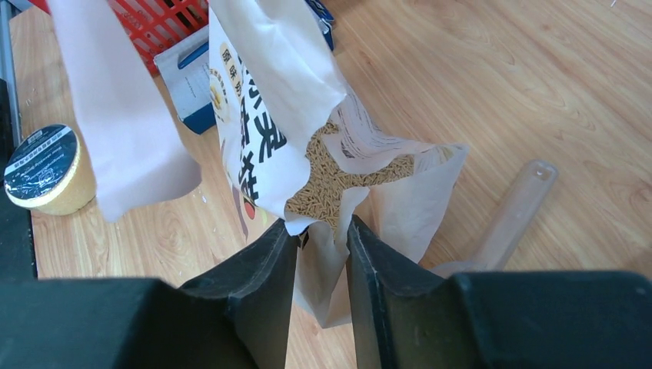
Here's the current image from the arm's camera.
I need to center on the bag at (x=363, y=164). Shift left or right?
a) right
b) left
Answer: a
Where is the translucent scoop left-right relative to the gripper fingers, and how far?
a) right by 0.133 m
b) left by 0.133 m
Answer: a
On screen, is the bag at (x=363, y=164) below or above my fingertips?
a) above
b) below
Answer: a
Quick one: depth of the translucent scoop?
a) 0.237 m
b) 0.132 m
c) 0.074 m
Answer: a
